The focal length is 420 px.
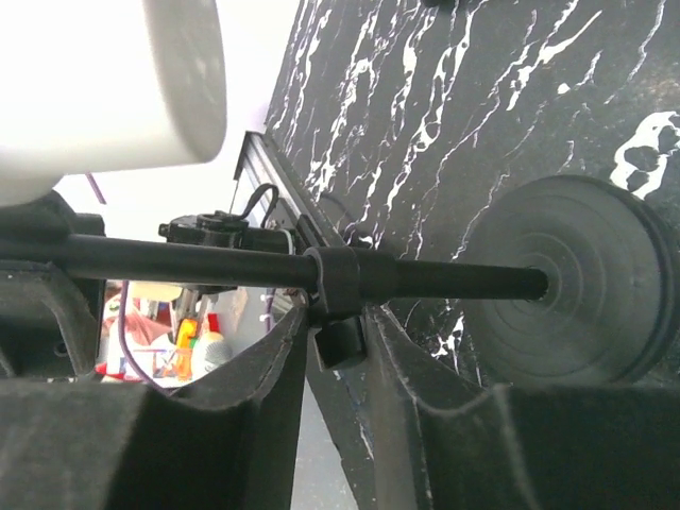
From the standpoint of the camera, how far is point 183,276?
127 millimetres

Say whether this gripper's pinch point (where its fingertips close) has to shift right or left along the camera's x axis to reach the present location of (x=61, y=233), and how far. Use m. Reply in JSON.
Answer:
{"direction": "left", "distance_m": 0.072}

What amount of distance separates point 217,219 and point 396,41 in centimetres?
24.4

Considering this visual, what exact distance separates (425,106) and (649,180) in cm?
18.0

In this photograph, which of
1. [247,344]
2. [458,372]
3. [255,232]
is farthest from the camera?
[247,344]

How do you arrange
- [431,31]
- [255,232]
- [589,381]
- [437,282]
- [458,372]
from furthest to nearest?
[255,232] > [431,31] > [458,372] > [589,381] > [437,282]

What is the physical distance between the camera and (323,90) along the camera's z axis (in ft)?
1.610

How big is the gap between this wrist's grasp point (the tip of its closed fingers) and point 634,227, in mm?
140

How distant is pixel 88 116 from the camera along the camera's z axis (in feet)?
0.247

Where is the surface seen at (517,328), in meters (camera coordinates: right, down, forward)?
(0.102, 0.040, 0.238)

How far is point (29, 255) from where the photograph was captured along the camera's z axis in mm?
105

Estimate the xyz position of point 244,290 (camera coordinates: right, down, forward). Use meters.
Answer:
(-0.155, 0.051, 0.678)

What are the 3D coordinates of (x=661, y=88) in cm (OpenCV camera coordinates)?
(14.7, -7.8, 18.8)

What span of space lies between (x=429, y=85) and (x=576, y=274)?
195 mm

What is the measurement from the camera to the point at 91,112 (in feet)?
0.245

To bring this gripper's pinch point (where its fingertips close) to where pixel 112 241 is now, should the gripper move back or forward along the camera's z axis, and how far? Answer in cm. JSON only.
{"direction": "back", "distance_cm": 3.3}

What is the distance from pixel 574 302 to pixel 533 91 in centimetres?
12.7

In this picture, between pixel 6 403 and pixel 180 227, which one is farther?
pixel 180 227

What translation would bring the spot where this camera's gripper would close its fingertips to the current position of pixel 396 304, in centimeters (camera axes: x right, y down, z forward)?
(4.7, 1.7, 19.2)

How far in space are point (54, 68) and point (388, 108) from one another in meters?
0.334

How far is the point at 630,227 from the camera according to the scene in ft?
0.606

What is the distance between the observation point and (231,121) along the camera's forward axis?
700mm

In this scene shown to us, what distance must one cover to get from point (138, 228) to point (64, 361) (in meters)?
0.667

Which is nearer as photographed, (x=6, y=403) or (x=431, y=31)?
(x=6, y=403)

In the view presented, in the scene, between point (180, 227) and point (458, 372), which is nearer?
point (458, 372)

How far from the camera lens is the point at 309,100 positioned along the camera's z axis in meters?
0.525

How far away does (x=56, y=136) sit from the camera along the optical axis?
79mm
